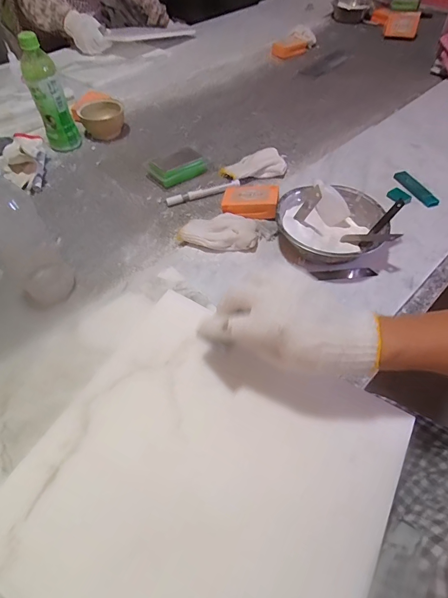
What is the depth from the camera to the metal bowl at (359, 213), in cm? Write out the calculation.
Opposite edges: (277, 225), (390, 225)
Real span parallel to the image plane ≈ 17.5 cm
Apparent span = 390 - 277 = 113 px
Focal length ≈ 360 px
Distance from the camera = focal length * real span / apparent span = 360 * 17.5 / 113 = 55.8 cm
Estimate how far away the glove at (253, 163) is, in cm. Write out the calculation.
Opposite edges: (219, 171), (286, 164)
Real span parallel to the image plane ≈ 13.1 cm
Apparent span = sqrt((286 - 219)^2 + (171 - 164)^2) = 67 px
Distance from the camera = focal length * real span / apparent span = 360 * 13.1 / 67 = 70.4 cm
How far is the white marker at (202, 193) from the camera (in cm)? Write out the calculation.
Opposite edges: (165, 203), (240, 183)
Real span parallel to the image plane ≈ 14.3 cm
Apparent span = sqrt((240 - 165)^2 + (203 - 183)^2) = 78 px
Distance from the camera = focal length * real span / apparent span = 360 * 14.3 / 78 = 66.0 cm
